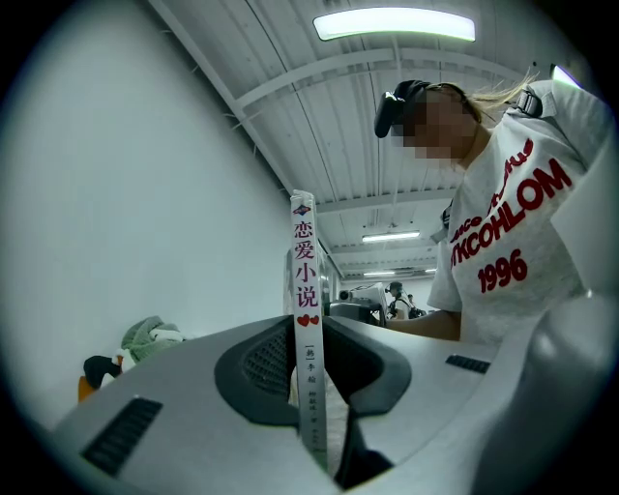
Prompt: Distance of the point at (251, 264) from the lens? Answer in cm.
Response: approximately 141.7 centimeters

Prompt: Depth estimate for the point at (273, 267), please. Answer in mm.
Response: approximately 1756 millimeters

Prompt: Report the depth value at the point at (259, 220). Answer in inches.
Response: approximately 63.3 inches

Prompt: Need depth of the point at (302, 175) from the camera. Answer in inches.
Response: approximately 83.2 inches

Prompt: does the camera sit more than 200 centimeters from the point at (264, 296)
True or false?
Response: false

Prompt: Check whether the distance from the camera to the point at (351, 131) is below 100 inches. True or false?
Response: true

